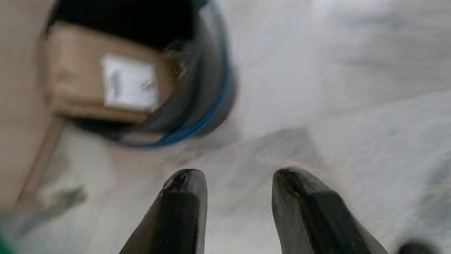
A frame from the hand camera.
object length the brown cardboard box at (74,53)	24.0 centimetres
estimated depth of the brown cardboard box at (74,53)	52.2 centimetres
